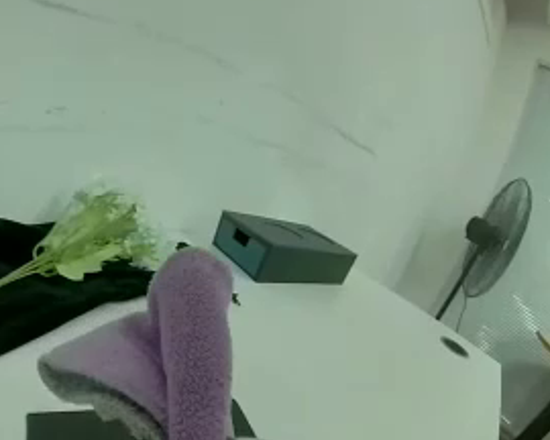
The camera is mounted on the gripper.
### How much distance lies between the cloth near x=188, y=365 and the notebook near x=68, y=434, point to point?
approximately 4.6 inches

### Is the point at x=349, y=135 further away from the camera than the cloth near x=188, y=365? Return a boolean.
true

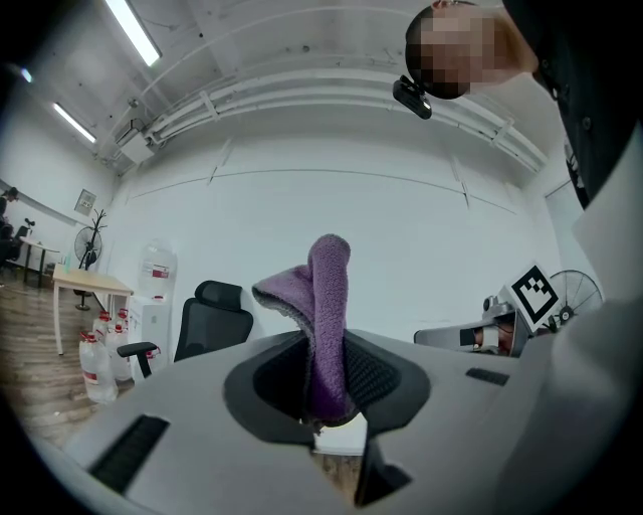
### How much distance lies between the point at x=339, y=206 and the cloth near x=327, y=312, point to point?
approximately 41.7 inches

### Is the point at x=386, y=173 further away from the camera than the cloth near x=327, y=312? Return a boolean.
true

